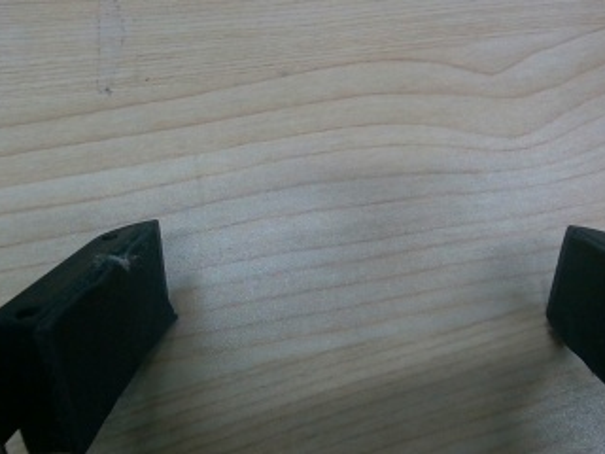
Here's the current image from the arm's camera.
[request] Let me know the depth of point (99, 373).
A: 66 mm
B: 31 mm
C: 15 mm
[reply] A
[request] Compared with point (534, 161), is point (74, 23) farther from the camera?
A: No
B: Yes
[reply] B
[request] What's the z-distance of point (507, 288) from the camera?
A: 99 mm
B: 24 mm
C: 49 mm
D: 12 mm
[reply] A
[request] Next: point (598, 248) or point (36, 220), which is closer to the camera?
A: point (36, 220)
B: point (598, 248)
[reply] B
[request] How much distance separates the camera from point (396, 131)?
A: 120 mm
B: 73 mm
[reply] A
[request] Tell me how far it is between point (74, 23) and point (507, 288).
A: 160 mm
B: 44 mm
C: 104 mm
D: 68 mm
[reply] A
[request] What's the distance between point (396, 131) and point (99, 373)?
A: 148 mm
B: 96 mm
C: 231 mm
D: 358 mm
[reply] B
